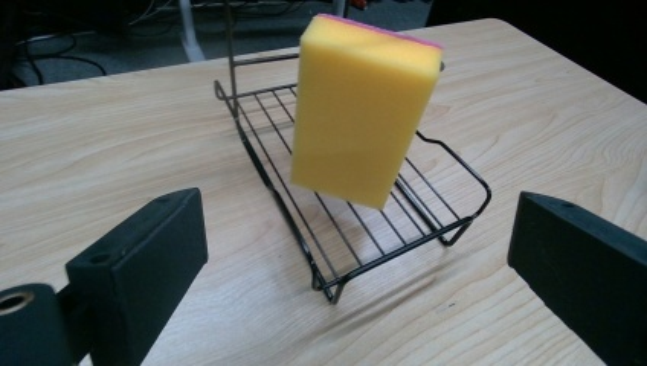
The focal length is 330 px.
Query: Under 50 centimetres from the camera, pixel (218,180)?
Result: Yes
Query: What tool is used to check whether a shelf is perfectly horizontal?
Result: A spirit level
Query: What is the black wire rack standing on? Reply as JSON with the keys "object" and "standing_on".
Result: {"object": "black wire rack", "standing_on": "wooden table"}
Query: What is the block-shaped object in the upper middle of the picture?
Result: It is a yellow sponge with a pink layer on one side.
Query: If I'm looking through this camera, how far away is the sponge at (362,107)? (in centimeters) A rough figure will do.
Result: 18 centimetres
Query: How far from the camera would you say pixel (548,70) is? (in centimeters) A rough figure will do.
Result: 49 centimetres
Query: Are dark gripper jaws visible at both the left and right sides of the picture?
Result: Yes, there is a dark jaw on each side.
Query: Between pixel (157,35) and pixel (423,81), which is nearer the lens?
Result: Pixel (423,81)
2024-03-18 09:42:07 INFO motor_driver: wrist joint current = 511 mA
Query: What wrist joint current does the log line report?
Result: The log line reports a wrist joint current of 511 mA.
